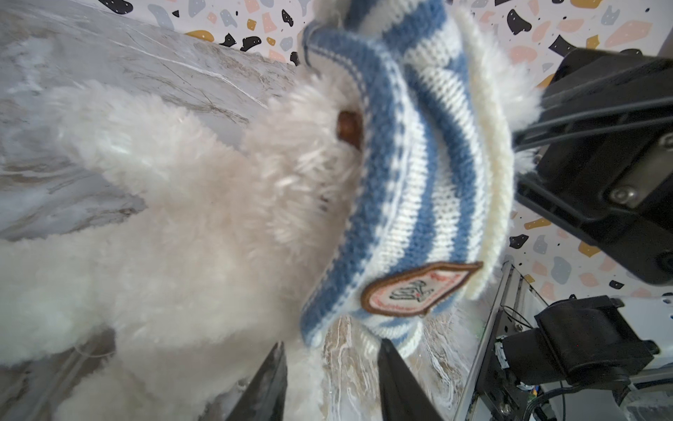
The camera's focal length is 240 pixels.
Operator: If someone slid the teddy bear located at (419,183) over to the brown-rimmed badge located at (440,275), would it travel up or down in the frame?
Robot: down
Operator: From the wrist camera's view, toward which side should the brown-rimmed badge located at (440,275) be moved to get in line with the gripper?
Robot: left
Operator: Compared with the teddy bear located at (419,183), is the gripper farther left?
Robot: yep
